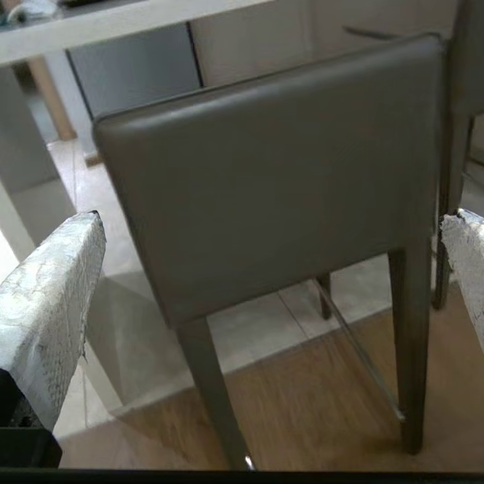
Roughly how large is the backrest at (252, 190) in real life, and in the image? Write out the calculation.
Actual size ~ 35.9 cm
Edge pixels: (128, 223), (438, 143)
Apparent size = sqrt((438 - 128)**2 + (223 - 143)**2) = 320 px
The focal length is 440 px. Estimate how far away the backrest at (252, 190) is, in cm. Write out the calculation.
Distance = focal length * actual size / apparent size = 440 * 35.9 / 320 = 49.4 cm
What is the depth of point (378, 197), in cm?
51.9
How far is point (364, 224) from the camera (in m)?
0.54
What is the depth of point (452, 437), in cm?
89.2
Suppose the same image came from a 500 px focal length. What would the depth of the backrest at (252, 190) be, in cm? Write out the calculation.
Distance = focal length * actual size / apparent size = 500 * 35.9 / 320 = 56.1 cm
